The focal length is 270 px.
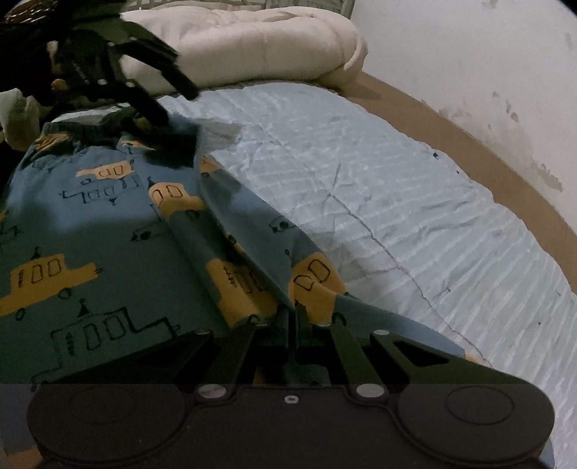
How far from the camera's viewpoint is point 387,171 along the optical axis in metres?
0.337

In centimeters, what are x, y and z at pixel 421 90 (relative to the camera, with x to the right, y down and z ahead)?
(68.3, -84.8, 113.6)

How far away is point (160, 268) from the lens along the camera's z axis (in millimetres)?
152

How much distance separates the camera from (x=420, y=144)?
0.452 metres

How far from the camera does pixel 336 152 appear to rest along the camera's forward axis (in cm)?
34.7

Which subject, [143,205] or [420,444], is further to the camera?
[143,205]

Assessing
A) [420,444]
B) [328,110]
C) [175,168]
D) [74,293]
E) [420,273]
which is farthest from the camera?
[328,110]

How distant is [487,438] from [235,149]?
0.331 metres

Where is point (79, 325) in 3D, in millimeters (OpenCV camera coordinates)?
(-116, 41, 107)

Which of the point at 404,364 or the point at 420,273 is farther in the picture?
the point at 420,273

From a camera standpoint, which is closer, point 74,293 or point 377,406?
point 377,406

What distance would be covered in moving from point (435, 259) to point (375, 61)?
5.345ft

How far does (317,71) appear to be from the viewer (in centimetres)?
66.4

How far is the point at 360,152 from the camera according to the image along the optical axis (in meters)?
0.363

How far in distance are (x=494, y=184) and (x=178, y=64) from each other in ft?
2.765

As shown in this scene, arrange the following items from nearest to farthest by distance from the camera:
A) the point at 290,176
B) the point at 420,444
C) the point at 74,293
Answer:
the point at 420,444 → the point at 74,293 → the point at 290,176

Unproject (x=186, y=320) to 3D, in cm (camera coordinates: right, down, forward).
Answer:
(-5.6, 3.8, 13.1)

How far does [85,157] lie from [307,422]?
33.6cm

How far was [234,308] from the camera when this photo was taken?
0.139 metres

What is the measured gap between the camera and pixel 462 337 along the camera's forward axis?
0.174m

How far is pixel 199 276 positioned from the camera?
0.503 ft

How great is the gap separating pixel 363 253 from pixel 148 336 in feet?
0.567

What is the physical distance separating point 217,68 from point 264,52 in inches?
4.85
